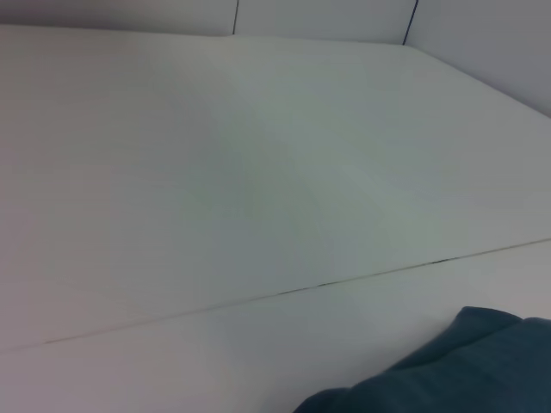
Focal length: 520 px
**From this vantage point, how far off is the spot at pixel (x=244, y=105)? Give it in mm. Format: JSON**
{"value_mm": 625}

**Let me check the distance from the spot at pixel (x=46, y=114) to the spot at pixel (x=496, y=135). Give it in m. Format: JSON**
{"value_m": 0.553}

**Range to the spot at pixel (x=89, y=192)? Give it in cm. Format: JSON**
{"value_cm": 40.9}

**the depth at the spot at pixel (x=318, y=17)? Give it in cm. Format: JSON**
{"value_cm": 92.9}

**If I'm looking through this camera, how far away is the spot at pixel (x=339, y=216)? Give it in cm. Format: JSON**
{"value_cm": 45.0}

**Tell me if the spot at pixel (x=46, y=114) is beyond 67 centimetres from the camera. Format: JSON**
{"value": false}

